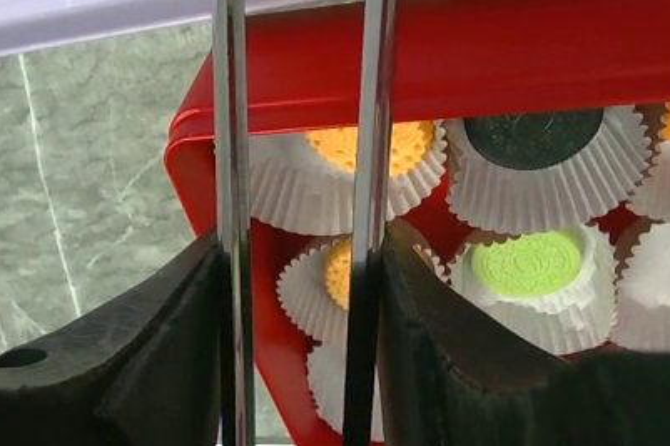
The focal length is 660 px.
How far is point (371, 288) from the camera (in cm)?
12.2
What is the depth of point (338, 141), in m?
0.23
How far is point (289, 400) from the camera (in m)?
0.29
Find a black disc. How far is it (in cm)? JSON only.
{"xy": [523, 142], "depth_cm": 22.4}
